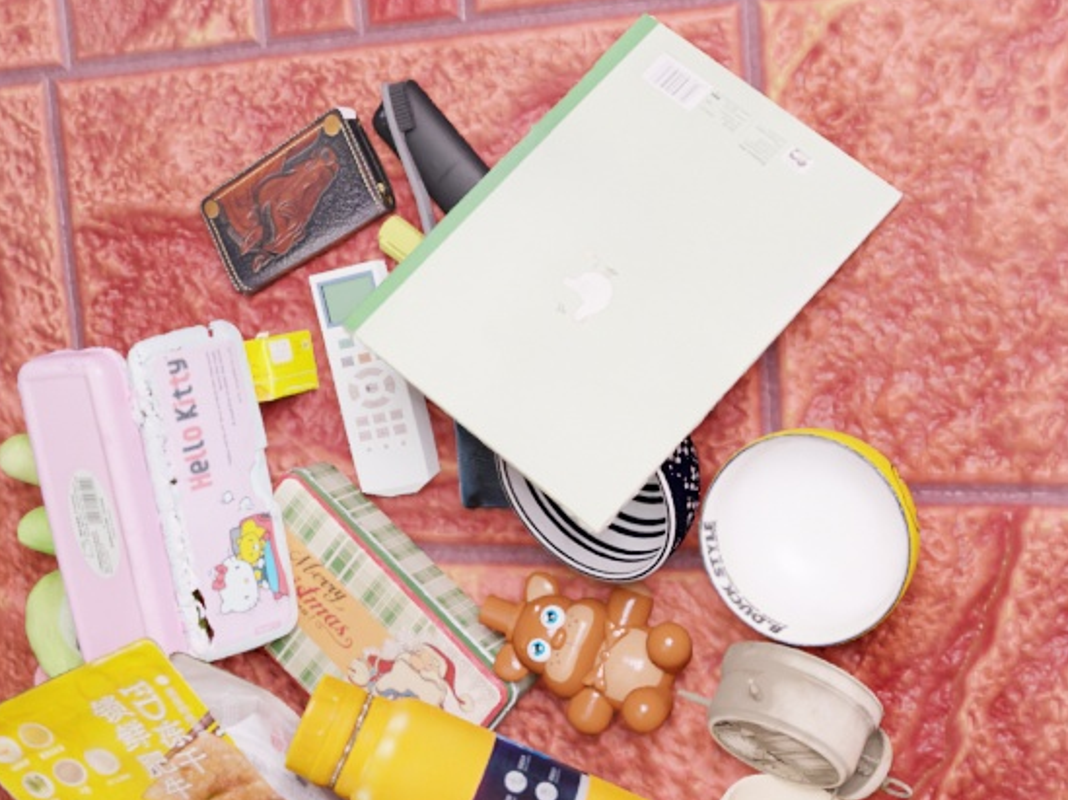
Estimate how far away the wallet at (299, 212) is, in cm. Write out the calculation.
Opposite edges: (215, 247), (376, 150)
True span: about 11.7 cm
Span in pixels = sqrt((376 - 215)^2 + (247 - 150)^2) = 188 px
Focal length: about 1790 px
Depth = focal length * true span / span in pixels = 1790 * 11.7 / 188 = 111.4 cm
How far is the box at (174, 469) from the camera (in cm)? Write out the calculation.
Opposite edges: (146, 338), (210, 661)
True span: about 19.7 cm
Span in pixels = sqrt((210 - 146)^2 + (661 - 338)^2) = 329 px
Depth = focal length * true span / span in pixels = 1790 * 19.7 / 329 = 107.2 cm
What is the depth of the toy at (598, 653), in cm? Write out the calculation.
Opposite edges: (495, 655), (692, 655)
True span: about 11.5 cm
Span in pixels = 692 - 495 = 197 px
Depth = focal length * true span / span in pixels = 1790 * 11.5 / 197 = 104.5 cm
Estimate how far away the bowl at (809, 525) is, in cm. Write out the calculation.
Opposite edges: (698, 538), (919, 538)
True span: about 12.0 cm
Span in pixels = 919 - 698 = 221 px
Depth = focal length * true span / span in pixels = 1790 * 12.0 / 221 = 97.2 cm
